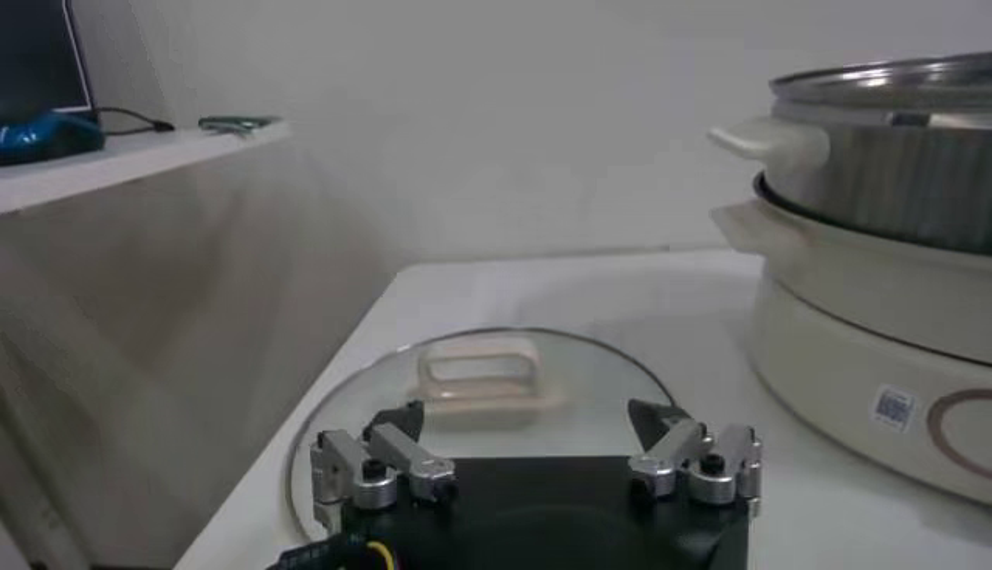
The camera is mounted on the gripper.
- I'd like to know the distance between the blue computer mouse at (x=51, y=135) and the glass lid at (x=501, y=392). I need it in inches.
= 15.2
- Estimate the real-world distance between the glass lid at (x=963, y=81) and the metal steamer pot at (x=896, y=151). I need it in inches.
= 9.7
